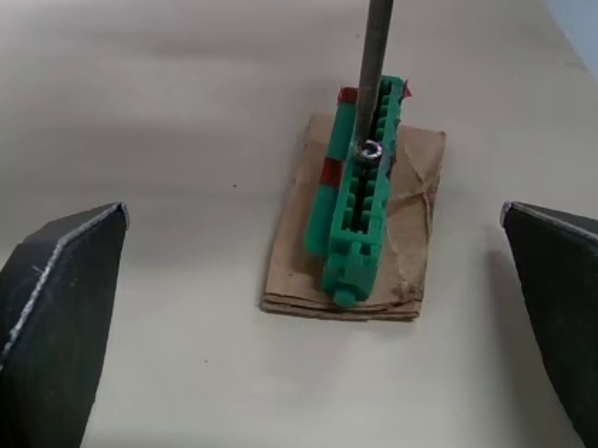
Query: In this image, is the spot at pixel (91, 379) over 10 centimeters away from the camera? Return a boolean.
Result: False
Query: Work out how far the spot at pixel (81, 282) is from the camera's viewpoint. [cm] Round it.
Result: The spot at pixel (81, 282) sits about 8 centimeters away.
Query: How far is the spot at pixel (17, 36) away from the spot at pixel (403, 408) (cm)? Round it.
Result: ~13 centimeters
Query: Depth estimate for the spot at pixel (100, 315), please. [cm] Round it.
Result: It's 8 centimeters away.
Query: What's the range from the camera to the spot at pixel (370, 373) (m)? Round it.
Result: Roughly 0.09 meters.
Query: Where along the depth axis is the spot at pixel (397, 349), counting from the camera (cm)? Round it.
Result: It's 9 centimeters away.
